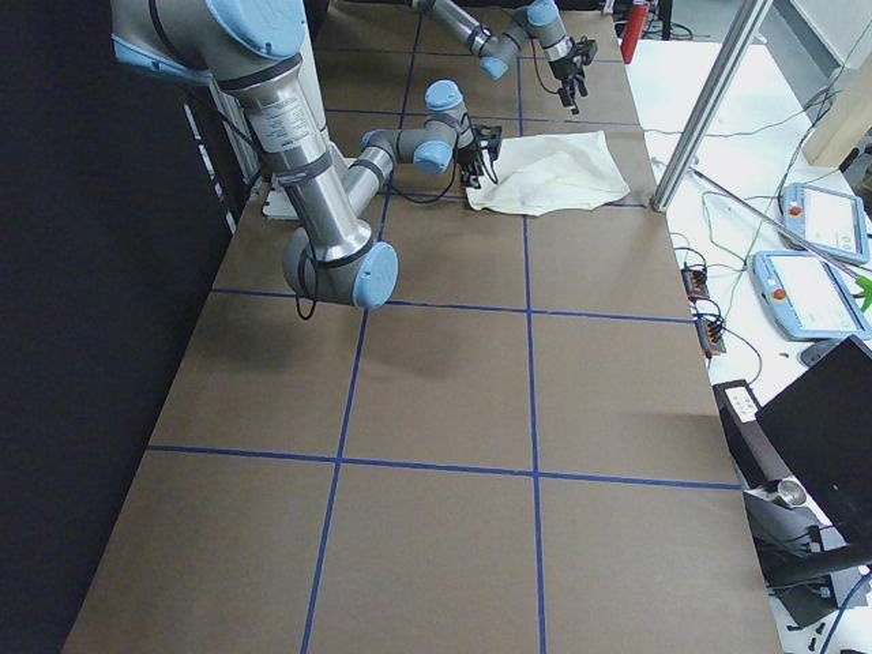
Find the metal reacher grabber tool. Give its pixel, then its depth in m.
(863, 292), 1.331 m
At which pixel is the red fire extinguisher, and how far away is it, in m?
(636, 23), 1.969 m
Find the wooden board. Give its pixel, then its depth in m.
(846, 126), 1.603 m
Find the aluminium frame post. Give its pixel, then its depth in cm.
(702, 117), 119.0 cm
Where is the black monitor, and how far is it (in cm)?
(823, 420), 86.1 cm
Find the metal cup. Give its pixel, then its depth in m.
(793, 492), 1.061 m
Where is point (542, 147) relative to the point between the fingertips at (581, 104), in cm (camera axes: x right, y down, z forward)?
-11.0, 12.2, 3.7
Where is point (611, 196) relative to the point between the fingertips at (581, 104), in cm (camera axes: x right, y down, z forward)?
6.2, 30.7, -8.8
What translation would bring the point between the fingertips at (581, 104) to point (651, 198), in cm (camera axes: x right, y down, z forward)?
17.0, 31.7, -11.2
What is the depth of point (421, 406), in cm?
108.9
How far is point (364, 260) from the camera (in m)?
0.83
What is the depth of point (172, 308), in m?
1.17
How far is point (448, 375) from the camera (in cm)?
113.1
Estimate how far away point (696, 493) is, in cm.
97.9
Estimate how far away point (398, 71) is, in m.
1.86
